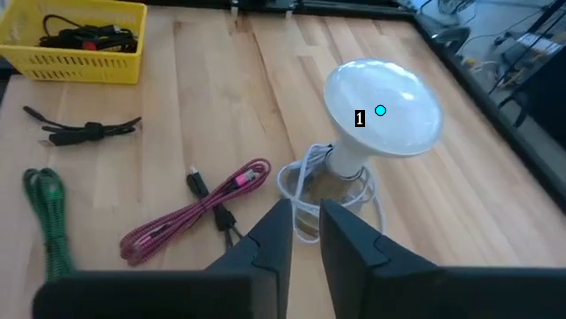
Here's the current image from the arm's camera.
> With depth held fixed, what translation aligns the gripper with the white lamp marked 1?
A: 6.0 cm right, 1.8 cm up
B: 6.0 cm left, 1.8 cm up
A
